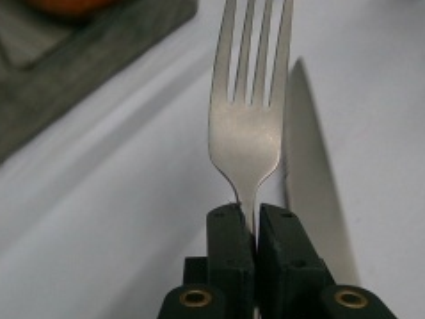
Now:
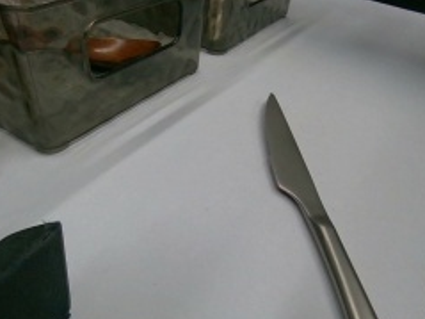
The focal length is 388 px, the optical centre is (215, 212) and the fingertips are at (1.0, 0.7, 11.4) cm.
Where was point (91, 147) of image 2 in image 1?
[37, 161]
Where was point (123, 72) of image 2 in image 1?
[70, 45]
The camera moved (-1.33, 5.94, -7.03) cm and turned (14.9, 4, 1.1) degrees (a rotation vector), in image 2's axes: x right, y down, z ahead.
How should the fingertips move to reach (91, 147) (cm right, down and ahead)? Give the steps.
Match in image 1: (37, 161)
Lens distortion: small
With the camera's turn undone = (37, 161) rotated by (-14.9, -4, -1.1) degrees = (3, 266)
Shift in y = 266 − 147 = 119 px
Pixels from centre = 266 − 212 = 54 px
Depth = (focal length × move down − pixels from centre × move ahead) ÷ shift = (388 × 5.94 − 54 × (-7.03)) ÷ 119 = (2304.72 − (-379.62)) ÷ 119 = 2684.34 ÷ 119 = 22.6 cm
Right of the camera = (x − centre x) × depth ÷ focal length = (91 − 215) × 22.6 ÷ 388 = -7.2 cm
Down from the camera = (y − centre y) × depth ÷ focal length = (147 − 212) × 22.6 ÷ 388 = -3.8 cm
From the fingertips = (right, down, depth) − fingertips = (-7.2, -3.8, 22.6) − (1.0, 0.7, 11.4) = (-8.2, -4.5, 11.2) cm
Would the fingertips close on that exact spot? no
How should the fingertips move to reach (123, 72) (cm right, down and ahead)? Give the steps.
Match in image 1: (70, 45)
Lens distortion: small
With the camera's turn undone = (70, 45) rotated by (-14.9, -4, -1.1) degrees = (48, 155)
Shift in y = 155 − 72 = 83 px
Pixels from centre = 155 − 212 = -57 px
Depth = (focal length × move down − pixels from centre × move ahead) ÷ shift = (388 × 5.94 − (-57) × (-7.03)) ÷ 83 = (2304.72 − 400.71) ÷ 83 = 1904.01 ÷ 83 = 22.9 cm
Right of the camera = (x − centre x) × depth ÷ focal length = (123 − 215) × 22.9 ÷ 388 = -5.4 cm
Down from the camera = (y − centre y) × depth ÷ focal length = (72 − 212) × 22.9 ÷ 388 = -8.3 cm
From the fingertips = (right, down, depth) − fingertips = (-5.4, -8.3, 22.9) − (1.0, 0.7, 11.4) = (-6.4, -9.0, 11.5) cm
Would the fingertips close on that exact spot? no
